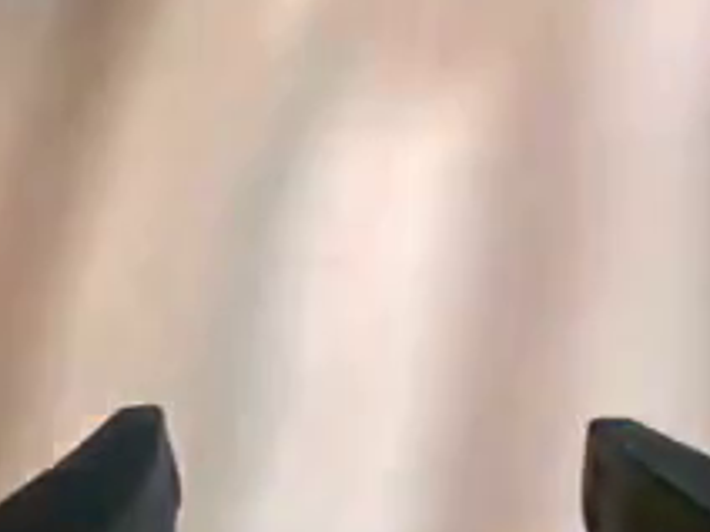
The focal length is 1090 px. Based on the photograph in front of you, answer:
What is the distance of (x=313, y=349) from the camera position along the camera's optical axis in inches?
11.11

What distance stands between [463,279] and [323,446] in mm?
59

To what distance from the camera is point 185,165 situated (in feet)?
1.021

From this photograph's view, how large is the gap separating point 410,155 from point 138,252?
81 mm

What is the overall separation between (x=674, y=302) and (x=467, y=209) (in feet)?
0.195

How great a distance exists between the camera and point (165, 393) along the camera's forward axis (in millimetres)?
277

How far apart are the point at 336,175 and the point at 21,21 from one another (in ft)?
0.383

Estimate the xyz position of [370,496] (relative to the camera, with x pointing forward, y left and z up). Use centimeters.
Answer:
(26.3, -0.3, -5.6)

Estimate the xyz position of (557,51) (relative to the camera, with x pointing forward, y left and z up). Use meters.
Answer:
(0.329, -0.059, 0.064)

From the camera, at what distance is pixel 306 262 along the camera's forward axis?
29.5cm

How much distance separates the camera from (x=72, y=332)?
0.285m

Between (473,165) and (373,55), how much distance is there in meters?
0.049

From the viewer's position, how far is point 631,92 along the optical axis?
0.321 meters

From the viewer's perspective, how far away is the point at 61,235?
11.80 inches

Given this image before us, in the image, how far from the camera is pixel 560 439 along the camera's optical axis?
27.0 cm

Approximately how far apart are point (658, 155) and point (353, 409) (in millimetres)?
114

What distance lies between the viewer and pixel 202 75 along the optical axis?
32.7cm

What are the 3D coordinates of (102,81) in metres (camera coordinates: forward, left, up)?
(0.326, 0.077, 0.056)
